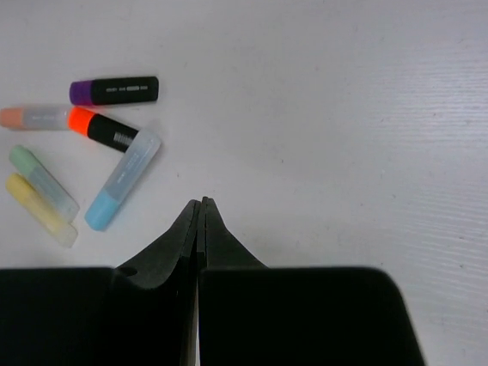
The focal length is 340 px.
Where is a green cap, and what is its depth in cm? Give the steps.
Location: (25, 161)
Edge pixels: (14, 167), (31, 152)
Size in the image = √((31 - 14)² + (167 - 152)²) = 23 px
Physical size ≈ 2.6 cm
Distance = focal length · physical size / size in the image = 340 · 2.6 / 23 = 38.4 cm
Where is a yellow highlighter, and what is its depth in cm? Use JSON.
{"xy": [17, 186], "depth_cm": 38.5}
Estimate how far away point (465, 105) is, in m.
0.213
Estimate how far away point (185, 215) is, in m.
0.121
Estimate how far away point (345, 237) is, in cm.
24.1
